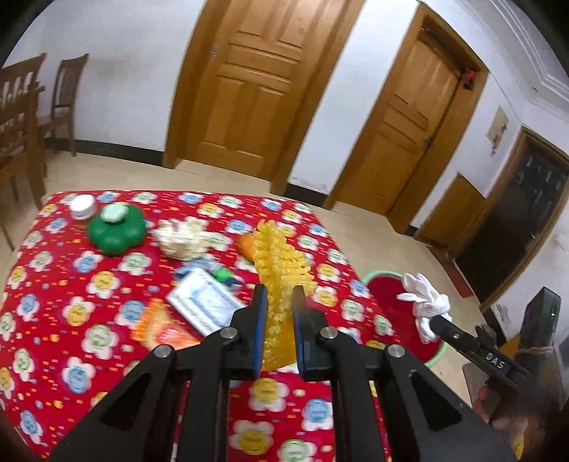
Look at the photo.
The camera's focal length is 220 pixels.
So how far away from us is the spot at [457, 156] in this picture? A rough figure will do.
Answer:
5 ft
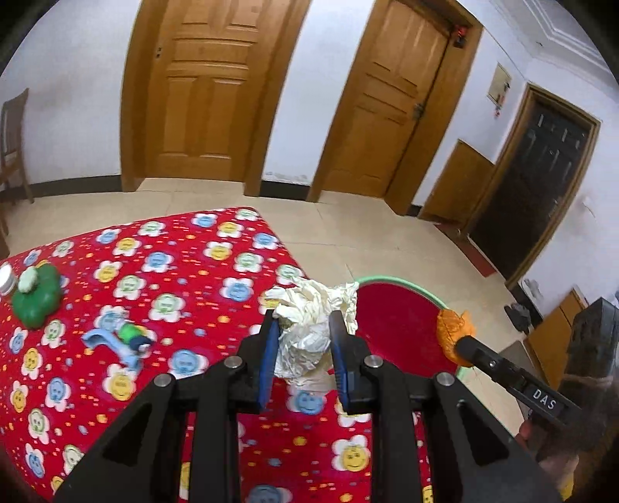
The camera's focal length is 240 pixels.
So how far away from us is the spot at [384, 166] in this picture? A rough figure will do.
Answer:
6 ft
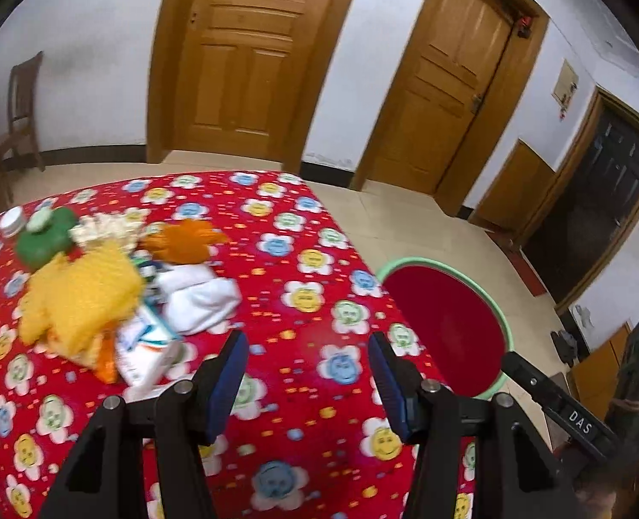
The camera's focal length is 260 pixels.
So how far away from us is the spot at [266, 91] in this picture? A rough figure will do.
Answer:
4 ft
